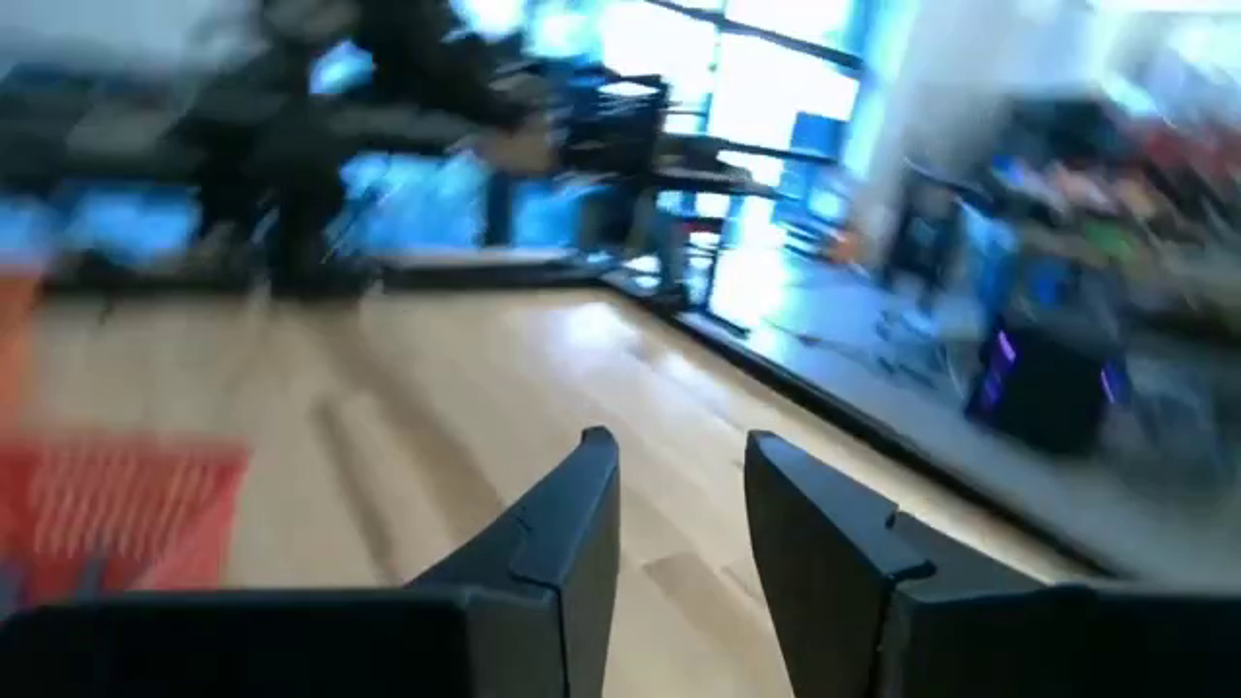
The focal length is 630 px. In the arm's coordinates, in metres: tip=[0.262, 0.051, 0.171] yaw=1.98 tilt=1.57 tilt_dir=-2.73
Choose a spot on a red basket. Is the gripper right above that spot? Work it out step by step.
Red basket: pixel (123, 501)
Spot straight below the gripper: below the image
Offset right in the image ≈ -0.246 m
Offset up in the image ≈ 0.157 m
Image right, in the arm's axes = (cos(yaw), sin(yaw)) = (cos(1.98), sin(1.98)) = (-0.398, 0.917)
Image up, in the arm's axes = (-sin(yaw), cos(yaw)) = (-0.917, -0.398)
Move = offset right × image right + offset up × image up = -0.246 × (-0.398, 0.917) + 0.157 × (-0.917, -0.398) = (-0.046, -0.288) m
Target = tip + move = (0.262, 0.051) + (-0.046, -0.288) = (0.216, -0.237) m
Distance to move = √((-0.046)² + (-0.288)²) = 0.292 m
Lined up (within 0.02 m)? 0.292 ≥ 0.02, so no
